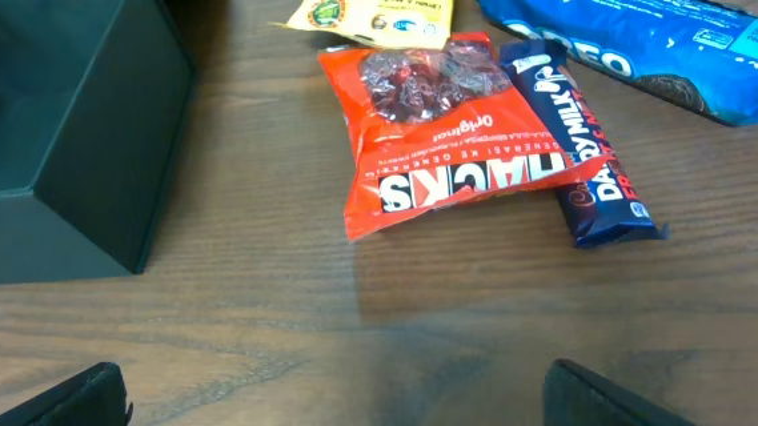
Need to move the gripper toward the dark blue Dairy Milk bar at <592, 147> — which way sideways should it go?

Right.

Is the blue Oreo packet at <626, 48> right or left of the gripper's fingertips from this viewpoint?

Right.

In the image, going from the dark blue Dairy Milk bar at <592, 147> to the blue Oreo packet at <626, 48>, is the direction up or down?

Up.

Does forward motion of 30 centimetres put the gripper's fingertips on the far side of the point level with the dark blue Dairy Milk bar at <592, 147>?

Yes.

